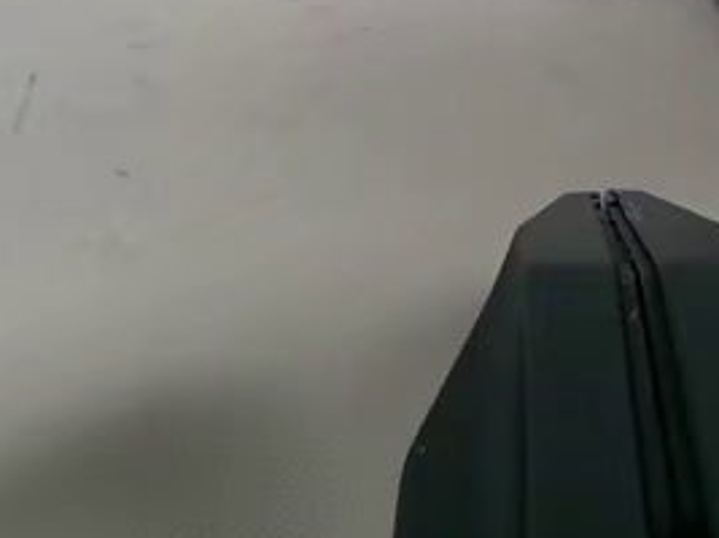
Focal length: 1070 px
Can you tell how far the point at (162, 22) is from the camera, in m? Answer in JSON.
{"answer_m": 0.184}

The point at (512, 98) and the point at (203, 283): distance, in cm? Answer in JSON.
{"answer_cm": 6.1}

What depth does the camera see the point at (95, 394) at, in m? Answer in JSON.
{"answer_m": 0.136}

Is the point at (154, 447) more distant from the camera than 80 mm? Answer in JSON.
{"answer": true}

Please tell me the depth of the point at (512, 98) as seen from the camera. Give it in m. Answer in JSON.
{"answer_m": 0.174}

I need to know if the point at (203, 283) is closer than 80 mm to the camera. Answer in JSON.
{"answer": false}

